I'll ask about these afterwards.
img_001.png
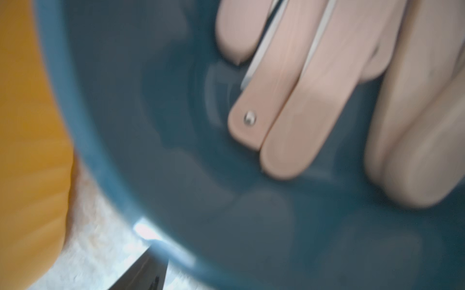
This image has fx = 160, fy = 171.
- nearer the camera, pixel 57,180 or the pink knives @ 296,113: The pink knives @ 296,113.
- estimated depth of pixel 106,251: 11.4 centimeters.
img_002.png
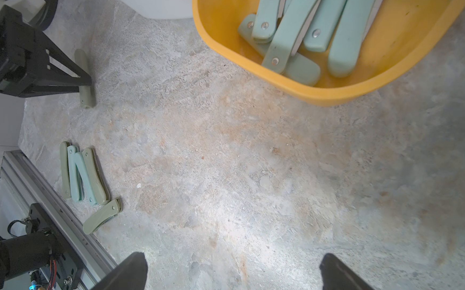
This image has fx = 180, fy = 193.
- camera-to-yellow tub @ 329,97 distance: 10.8 centimeters.
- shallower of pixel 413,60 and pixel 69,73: Pixel 413,60.
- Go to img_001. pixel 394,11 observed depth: 6.4 centimeters.
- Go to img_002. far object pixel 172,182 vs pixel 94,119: Pixel 94,119.
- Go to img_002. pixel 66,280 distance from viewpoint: 31.6 centimeters.
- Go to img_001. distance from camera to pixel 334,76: 6.8 centimeters.
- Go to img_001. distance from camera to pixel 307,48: 6.8 centimeters.
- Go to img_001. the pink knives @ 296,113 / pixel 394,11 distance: 5.1 centimeters.
